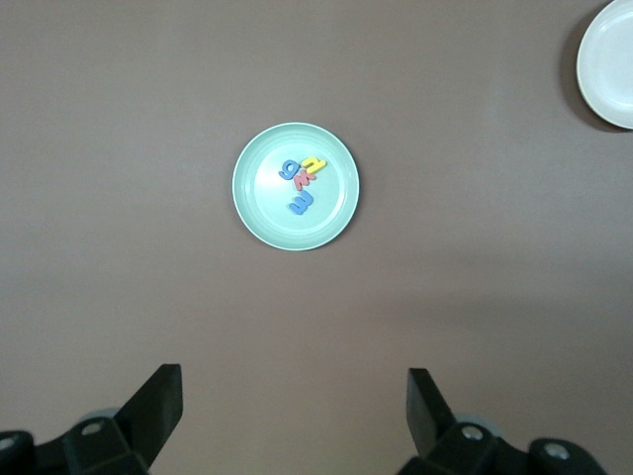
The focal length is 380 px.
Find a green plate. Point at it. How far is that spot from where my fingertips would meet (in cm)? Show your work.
Where the fingertips would meet: at (295, 386), depth ~ 16.4 cm
Green plate: at (321, 210), depth ~ 62.5 cm
Forward = object depth - fingertip depth = 62.5 - 16.4 = 46.1 cm
Right of the fingertips ~ 1.4 cm
Down from the fingertips ~ -11.3 cm
Total distance = sqrt(forward**2 + right**2 + down**2) = sqrt(46.1**2 + 1.4**2 + (-11.3)**2) = 47.5 cm
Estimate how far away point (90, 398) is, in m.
0.69
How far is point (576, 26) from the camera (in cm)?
58.2
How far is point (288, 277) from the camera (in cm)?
64.4
